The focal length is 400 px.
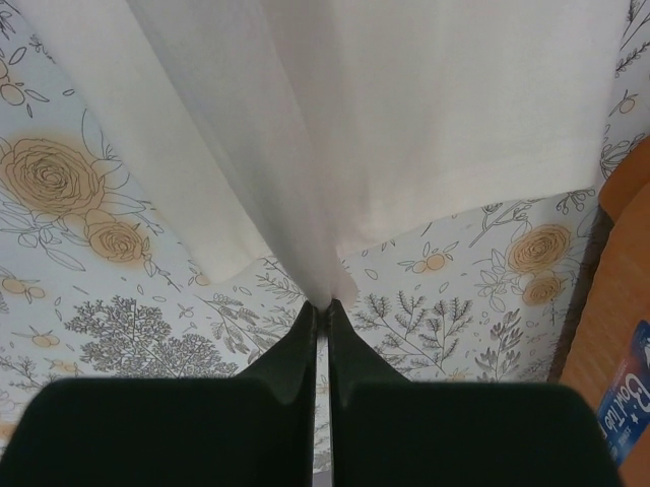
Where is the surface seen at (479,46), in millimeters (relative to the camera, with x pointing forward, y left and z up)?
(164, -64, 84)

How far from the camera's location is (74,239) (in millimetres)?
201

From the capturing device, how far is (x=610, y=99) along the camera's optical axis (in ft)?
0.611

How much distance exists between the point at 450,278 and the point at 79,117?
0.699 ft

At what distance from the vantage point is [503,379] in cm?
3.4

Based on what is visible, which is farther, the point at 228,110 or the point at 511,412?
the point at 228,110

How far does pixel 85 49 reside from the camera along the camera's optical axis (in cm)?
14.5

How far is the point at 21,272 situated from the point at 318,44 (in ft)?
0.628

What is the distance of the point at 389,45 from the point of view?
6.28 inches

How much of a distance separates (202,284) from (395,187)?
12.2 cm

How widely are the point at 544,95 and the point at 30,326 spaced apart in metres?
0.305

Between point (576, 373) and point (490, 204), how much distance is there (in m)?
0.146

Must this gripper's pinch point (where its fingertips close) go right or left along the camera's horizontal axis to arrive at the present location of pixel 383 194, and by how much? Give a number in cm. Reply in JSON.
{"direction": "right", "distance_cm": 3.1}

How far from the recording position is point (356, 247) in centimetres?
22.5

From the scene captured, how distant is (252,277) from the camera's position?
0.231m

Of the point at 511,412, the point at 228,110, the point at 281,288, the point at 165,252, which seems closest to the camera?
the point at 511,412

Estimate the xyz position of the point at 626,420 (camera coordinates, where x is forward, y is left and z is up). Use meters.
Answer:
(0.216, -0.165, -0.095)

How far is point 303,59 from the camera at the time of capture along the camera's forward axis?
0.159 meters

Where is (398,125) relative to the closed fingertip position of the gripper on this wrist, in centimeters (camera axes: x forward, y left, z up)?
(3.3, -3.5, 7.5)

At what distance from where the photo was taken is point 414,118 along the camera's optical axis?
181 millimetres

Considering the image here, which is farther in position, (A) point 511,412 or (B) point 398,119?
(B) point 398,119

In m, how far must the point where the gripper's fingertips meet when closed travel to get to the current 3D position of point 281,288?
0.094

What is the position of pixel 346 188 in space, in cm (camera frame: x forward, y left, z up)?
(20.0, -1.1, 3.0)

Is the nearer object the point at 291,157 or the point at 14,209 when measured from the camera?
the point at 291,157

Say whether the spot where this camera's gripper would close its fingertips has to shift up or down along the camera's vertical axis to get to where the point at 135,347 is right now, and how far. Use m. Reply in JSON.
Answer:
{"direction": "down", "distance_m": 0.046}

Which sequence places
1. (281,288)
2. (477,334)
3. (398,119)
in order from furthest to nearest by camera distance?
(477,334), (281,288), (398,119)

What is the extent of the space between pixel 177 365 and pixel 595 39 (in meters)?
0.296
